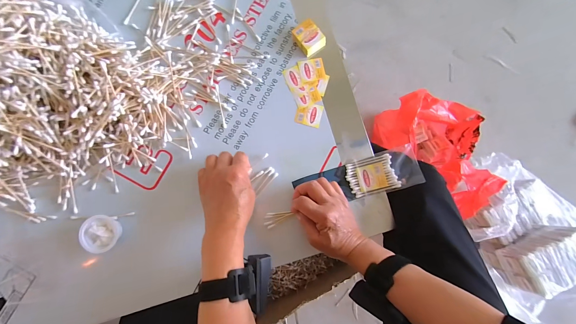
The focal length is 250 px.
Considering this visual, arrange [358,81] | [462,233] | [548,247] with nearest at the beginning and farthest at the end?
[462,233] → [548,247] → [358,81]

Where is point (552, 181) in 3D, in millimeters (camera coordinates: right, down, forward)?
(1095, 79, 1038)

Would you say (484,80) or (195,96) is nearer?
(195,96)

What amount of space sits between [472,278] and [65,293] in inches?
23.38

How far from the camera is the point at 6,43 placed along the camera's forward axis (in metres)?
0.313

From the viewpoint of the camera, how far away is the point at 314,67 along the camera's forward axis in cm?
43.8

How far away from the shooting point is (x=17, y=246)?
15.16 inches

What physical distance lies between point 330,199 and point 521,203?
699mm

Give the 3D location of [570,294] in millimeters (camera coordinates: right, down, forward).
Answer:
(782, 365, 693)

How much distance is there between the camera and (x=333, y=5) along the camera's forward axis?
952 millimetres

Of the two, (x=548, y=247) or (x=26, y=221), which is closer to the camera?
(x=26, y=221)

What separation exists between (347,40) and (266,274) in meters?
0.887

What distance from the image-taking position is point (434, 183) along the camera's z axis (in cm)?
39.5

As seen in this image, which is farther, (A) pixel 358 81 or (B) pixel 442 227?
(A) pixel 358 81

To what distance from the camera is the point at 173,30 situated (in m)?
0.432

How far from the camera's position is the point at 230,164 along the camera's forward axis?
1.184 feet

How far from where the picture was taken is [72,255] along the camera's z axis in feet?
1.265

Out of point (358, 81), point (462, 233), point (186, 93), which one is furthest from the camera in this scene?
point (358, 81)

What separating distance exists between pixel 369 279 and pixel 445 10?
1081 mm

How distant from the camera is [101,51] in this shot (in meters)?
0.377

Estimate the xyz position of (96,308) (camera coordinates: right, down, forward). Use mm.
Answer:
(-301, 229, 393)

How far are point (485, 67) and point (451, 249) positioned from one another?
91.1cm

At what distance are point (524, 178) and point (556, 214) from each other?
0.121 metres
